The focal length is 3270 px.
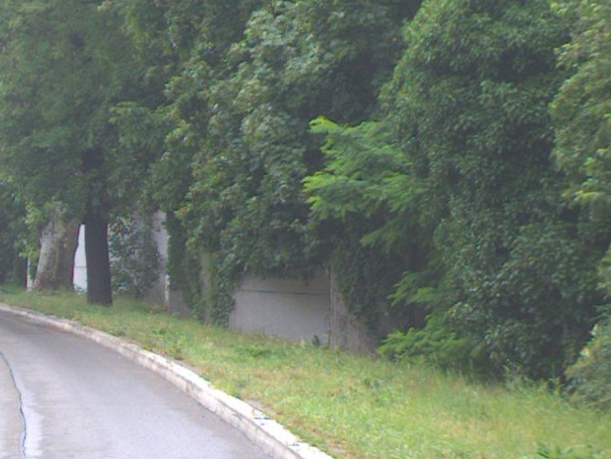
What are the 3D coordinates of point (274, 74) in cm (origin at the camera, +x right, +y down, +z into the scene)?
(-43, -213, 4541)

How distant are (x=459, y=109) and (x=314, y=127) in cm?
1055

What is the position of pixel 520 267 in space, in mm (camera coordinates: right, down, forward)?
(2321, 413, 35386)

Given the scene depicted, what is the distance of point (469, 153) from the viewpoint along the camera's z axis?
115 feet

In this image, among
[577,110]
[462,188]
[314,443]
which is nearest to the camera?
[314,443]

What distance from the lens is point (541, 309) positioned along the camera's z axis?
35.6 meters

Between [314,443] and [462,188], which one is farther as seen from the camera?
[462,188]

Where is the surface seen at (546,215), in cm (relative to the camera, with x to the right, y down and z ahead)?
(254, -15, 3460)

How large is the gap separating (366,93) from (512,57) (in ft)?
39.7

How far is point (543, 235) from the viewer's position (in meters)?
34.5

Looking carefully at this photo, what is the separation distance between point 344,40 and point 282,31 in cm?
156

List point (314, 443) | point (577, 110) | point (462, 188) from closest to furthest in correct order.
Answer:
point (314, 443)
point (577, 110)
point (462, 188)

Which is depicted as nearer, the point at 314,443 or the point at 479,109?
the point at 314,443

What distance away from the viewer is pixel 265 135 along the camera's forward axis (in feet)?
163

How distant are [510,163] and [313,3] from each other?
1265 cm

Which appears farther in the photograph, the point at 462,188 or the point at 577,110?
the point at 462,188

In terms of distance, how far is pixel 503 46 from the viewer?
3395 cm

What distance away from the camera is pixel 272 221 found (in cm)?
5017

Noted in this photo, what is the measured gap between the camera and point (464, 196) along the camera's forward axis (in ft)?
134

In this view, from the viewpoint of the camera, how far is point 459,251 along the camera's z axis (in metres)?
44.5

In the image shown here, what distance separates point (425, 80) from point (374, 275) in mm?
13272

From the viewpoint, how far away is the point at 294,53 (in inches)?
1802

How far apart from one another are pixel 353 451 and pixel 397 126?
20803mm
